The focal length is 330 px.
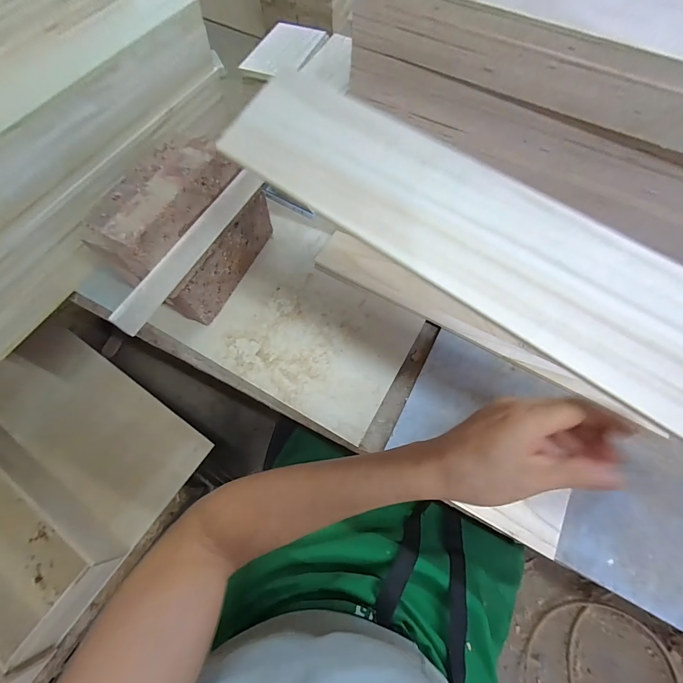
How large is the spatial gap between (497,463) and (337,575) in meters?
0.300

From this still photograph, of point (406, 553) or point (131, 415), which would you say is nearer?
point (406, 553)

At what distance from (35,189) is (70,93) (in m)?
0.126

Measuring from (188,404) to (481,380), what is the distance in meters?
1.012

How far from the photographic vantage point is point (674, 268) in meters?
0.195

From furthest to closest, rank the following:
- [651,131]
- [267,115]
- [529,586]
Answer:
[529,586] > [651,131] > [267,115]

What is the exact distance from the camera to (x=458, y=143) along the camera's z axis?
1.467 feet

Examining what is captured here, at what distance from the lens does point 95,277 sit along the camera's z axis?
0.542m

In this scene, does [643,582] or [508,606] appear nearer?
[643,582]

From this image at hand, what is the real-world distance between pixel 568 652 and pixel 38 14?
163.9 centimetres

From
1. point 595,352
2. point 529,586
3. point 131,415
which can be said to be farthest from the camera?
point 529,586

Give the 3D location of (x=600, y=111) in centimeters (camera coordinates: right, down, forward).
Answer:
(27.7, -24.6, 35.3)

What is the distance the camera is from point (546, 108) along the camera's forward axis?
1.239ft

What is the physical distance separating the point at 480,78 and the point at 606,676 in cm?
136.1

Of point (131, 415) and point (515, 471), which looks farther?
point (131, 415)

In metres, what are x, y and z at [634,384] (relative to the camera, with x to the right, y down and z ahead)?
(0.166, 0.024, 0.187)

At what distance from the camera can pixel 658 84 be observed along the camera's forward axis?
31.2 cm

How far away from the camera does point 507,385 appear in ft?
1.492

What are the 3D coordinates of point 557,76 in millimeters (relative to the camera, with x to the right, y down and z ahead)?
(227, -279, 347)

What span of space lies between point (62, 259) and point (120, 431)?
384mm

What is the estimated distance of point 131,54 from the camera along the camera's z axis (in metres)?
0.446

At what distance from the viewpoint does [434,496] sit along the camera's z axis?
24.1 centimetres

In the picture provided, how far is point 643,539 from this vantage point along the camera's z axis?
0.399m
